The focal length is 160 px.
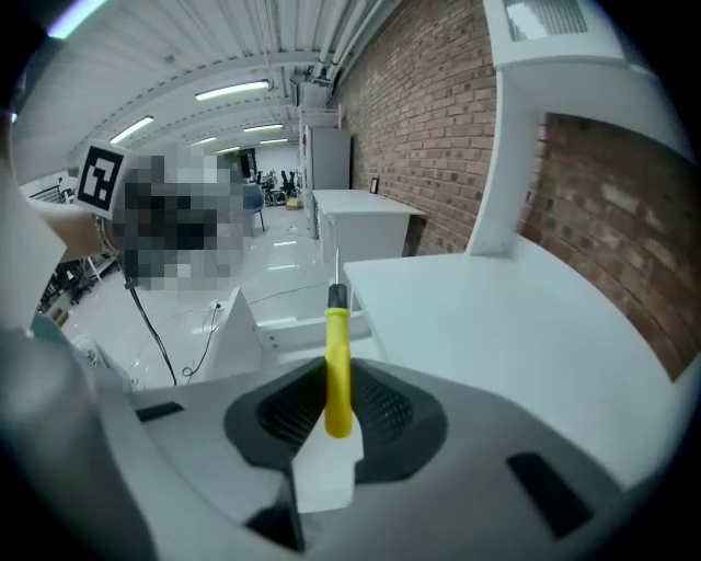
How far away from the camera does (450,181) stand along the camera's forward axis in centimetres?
69.3

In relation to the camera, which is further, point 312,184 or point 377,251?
point 312,184

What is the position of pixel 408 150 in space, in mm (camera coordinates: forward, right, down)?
(936, 453, -905)

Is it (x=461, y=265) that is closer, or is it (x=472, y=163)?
(x=461, y=265)

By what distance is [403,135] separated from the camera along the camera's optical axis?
3.032 ft

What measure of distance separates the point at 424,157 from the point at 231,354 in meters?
1.257

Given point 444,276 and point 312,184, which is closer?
point 444,276

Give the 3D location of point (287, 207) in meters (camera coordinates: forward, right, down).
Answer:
(3.994, -1.451, -1.898)

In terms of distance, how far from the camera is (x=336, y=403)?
10.1cm

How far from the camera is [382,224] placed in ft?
3.003

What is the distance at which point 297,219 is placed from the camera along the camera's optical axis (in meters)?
3.236

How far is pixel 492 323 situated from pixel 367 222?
2.597 ft

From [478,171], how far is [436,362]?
0.835 metres

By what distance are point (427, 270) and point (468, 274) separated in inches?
4.11

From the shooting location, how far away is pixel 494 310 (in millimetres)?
236

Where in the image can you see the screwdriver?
(337, 361)

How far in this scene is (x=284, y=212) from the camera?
3.764 metres

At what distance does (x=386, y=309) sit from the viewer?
0.809 feet
